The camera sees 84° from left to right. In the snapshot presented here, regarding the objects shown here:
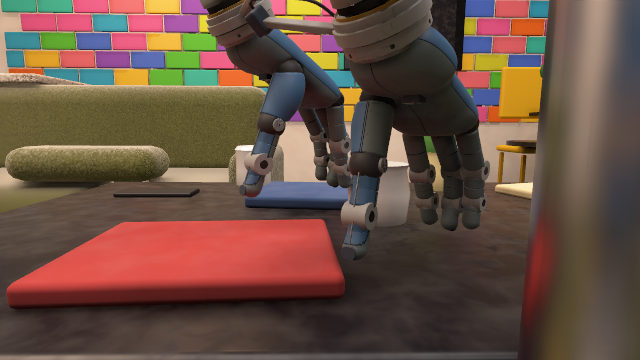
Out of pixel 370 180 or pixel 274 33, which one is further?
pixel 274 33

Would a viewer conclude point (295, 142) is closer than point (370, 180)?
No

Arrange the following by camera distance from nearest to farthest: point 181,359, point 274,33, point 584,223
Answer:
point 584,223 < point 181,359 < point 274,33

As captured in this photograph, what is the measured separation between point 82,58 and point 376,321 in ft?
14.54

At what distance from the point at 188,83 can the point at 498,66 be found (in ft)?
10.74

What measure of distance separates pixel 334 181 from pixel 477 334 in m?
0.37

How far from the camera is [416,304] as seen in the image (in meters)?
0.33

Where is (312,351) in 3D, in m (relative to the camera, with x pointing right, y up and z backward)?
(-0.005, -0.125, -0.260)

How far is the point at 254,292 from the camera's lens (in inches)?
12.82

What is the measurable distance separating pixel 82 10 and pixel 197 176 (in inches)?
128.26

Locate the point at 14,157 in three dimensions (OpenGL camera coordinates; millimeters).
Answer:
(-1086, 80, -1273)

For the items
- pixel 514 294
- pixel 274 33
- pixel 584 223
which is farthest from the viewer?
pixel 274 33

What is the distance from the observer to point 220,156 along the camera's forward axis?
6.255ft

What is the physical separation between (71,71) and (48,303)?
4303mm

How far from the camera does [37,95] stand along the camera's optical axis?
1.85m

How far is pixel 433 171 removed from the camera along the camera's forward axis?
49.1cm

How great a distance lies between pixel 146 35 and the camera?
369.6 centimetres

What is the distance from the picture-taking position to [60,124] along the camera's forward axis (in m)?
1.87

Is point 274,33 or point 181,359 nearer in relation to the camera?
point 181,359

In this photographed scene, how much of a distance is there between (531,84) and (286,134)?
231.5 centimetres

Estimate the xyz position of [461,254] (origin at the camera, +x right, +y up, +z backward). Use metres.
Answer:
(0.182, -0.096, -0.462)

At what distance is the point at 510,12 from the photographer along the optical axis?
12.188 feet

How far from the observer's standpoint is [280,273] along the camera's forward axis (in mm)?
336
